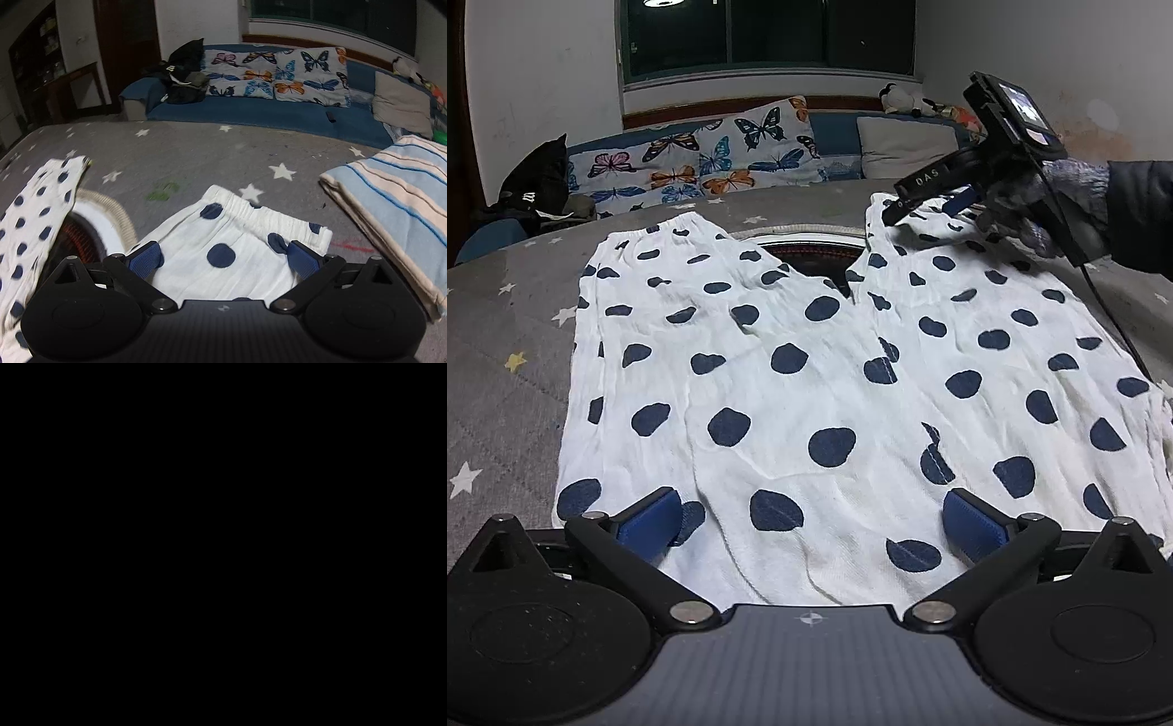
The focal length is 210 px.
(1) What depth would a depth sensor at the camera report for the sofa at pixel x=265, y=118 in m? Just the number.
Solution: 1.08
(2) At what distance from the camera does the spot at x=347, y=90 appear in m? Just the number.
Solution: 1.19
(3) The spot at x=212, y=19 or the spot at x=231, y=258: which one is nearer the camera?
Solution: spot at x=231, y=258
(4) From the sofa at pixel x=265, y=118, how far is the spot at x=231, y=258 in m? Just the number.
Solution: 1.06
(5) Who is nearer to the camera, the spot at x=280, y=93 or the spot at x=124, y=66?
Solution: spot at x=280, y=93
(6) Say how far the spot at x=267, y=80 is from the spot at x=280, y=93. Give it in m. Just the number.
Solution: 0.15
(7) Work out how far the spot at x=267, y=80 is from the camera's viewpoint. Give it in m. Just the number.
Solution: 1.33
